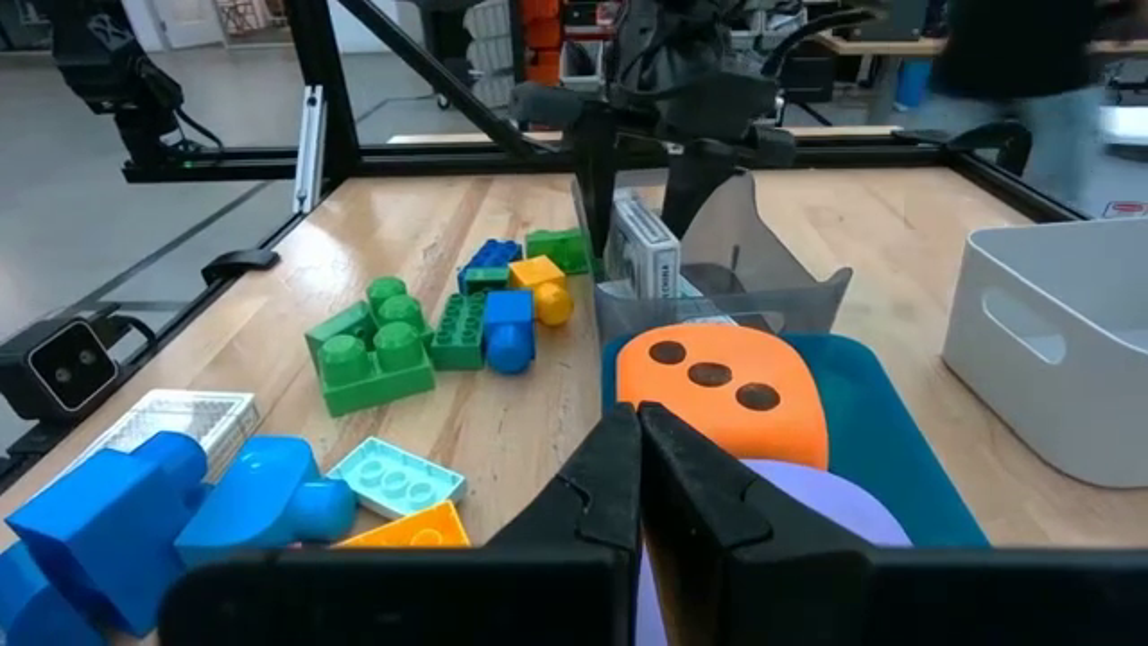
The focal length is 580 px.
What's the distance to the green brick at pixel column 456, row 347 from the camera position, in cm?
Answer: 36.8 cm
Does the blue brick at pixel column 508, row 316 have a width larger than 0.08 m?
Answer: no
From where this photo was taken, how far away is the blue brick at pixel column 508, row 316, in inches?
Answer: 14.6 in
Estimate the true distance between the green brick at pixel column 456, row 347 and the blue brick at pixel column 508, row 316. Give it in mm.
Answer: 38 mm
